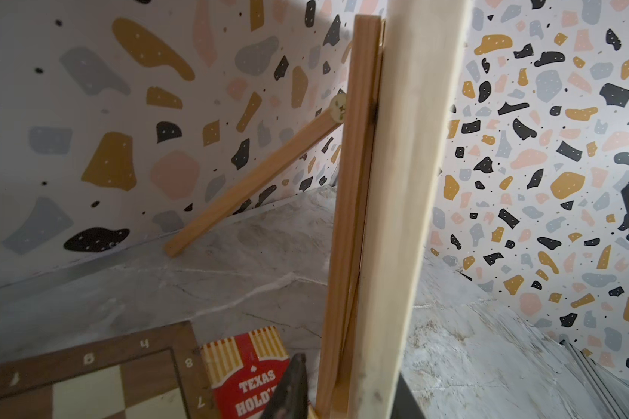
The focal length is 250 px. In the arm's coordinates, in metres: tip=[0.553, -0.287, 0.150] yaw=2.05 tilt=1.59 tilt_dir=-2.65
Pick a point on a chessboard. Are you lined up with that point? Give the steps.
Chessboard: pixel (88, 397)
Spot straight below the gripper: below the picture
Gap right in the picture ≈ -0.101 m
Gap up in the picture ≈ 0.018 m
Picture right, in the arm's axes = (cos(yaw), sin(yaw)) = (cos(2.05), sin(2.05)) = (-0.461, 0.887)
Picture up, in the arm's axes = (-sin(yaw), cos(yaw)) = (-0.887, -0.461)
Move = gap right × picture right + gap up × picture up = -0.101 × (-0.461, 0.887) + 0.018 × (-0.887, -0.461) = (0.031, -0.098) m
New position = tip + move = (0.553, -0.287) + (0.031, -0.098) = (0.584, -0.385) m
Distance to move = √(0.031² + (-0.098)²) = 0.103 m
Lined up (within 0.02 m)? 0.103 ≥ 0.02, so no
